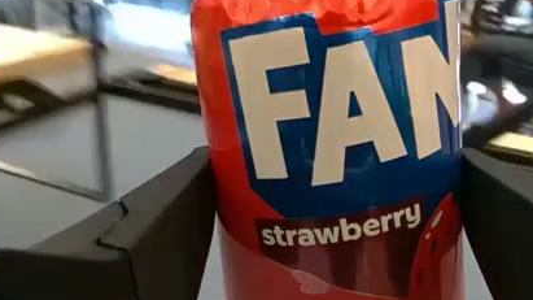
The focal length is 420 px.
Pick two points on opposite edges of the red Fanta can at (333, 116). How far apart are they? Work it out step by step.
True size: about 5.4 cm
Edge pixels: (205, 119), (458, 115)
Size in the image = sqrt((458 - 205)^2 + (119 - 115)^2) = 253 px
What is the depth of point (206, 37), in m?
0.09
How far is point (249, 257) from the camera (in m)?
0.09
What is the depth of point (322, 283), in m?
0.08
